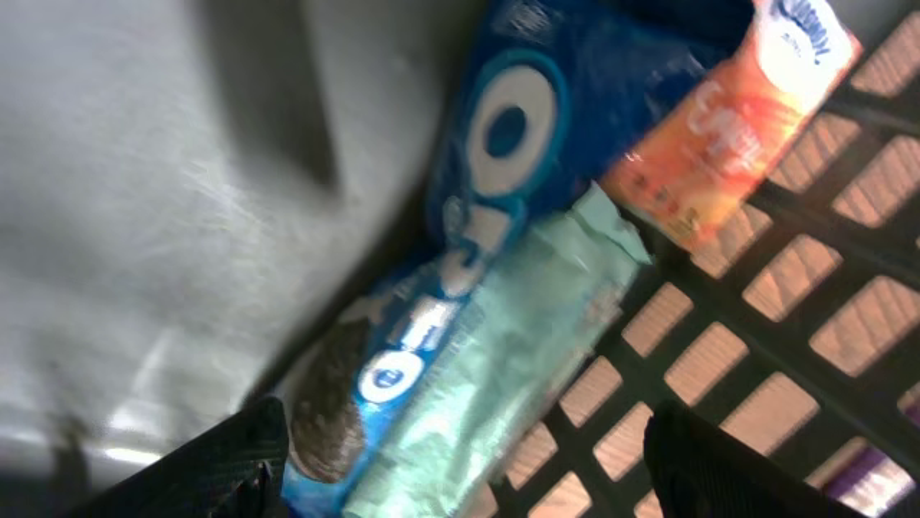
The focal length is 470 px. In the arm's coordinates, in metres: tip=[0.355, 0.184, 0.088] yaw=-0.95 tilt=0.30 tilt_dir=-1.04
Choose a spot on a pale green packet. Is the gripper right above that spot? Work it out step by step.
Pale green packet: pixel (502, 359)
Spot straight below the gripper: (433, 356)
Offset right in the picture ≈ 0.018 m
Offset up in the picture ≈ -0.007 m
Picture right, in the arm's axes = (cos(yaw), sin(yaw)) = (cos(-0.95), sin(-0.95)) = (0.582, -0.813)
Picture up, in the arm's axes = (-sin(yaw), cos(yaw)) = (0.813, 0.582)
Move = offset right · picture right + offset up · picture up = 0.018 · (0.582, -0.813) + (-0.007) · (0.813, 0.582) = (0.005, -0.019) m
Target = tip + move = (0.355, 0.184) + (0.005, -0.019) = (0.360, 0.165) m
Distance to move = √(0.005² + (-0.019)²) = 0.01965 m
Lined up (within 0.02 m)? 0.01965 < 0.02, so yes
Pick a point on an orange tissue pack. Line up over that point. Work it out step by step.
Orange tissue pack: pixel (719, 123)
Spot straight below the gripper: (433, 356)
Offset right in the picture ≈ 0.085 m
Offset up in the picture ≈ 0.049 m
Picture right, in the arm's axes = (cos(yaw), sin(yaw)) = (cos(-0.95), sin(-0.95)) = (0.582, -0.813)
Picture up, in the arm's axes = (-sin(yaw), cos(yaw)) = (0.813, 0.582)
Move = offset right · picture right + offset up · picture up = 0.085 · (0.582, -0.813) + 0.049 · (0.813, 0.582) = (0.089, -0.041) m
Target = tip + move = (0.355, 0.184) + (0.089, -0.041) = (0.444, 0.143) m
Distance to move = √(0.089² + (-0.041)²) = 0.098 m
Lined up before moving (within 0.02 m)? 0.098 ≥ 0.02, so no
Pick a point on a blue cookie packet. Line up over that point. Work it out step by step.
Blue cookie packet: pixel (495, 144)
Spot straight below the gripper: (433, 356)
Offset right in the picture ≈ 0.020 m
Offset up in the picture ≈ 0.046 m
Picture right, in the arm's axes = (cos(yaw), sin(yaw)) = (cos(-0.95), sin(-0.95)) = (0.582, -0.813)
Picture up, in the arm's axes = (-sin(yaw), cos(yaw)) = (0.813, 0.582)
Move = offset right · picture right + offset up · picture up = 0.020 · (0.582, -0.813) + 0.046 · (0.813, 0.582) = (0.049, 0.011) m
Target = tip + move = (0.355, 0.184) + (0.049, 0.011) = (0.404, 0.195) m
Distance to move = √(0.049² + 0.011²) = 0.050 m
Lined up before moving (within 0.02 m)? 0.050 ≥ 0.02, so no
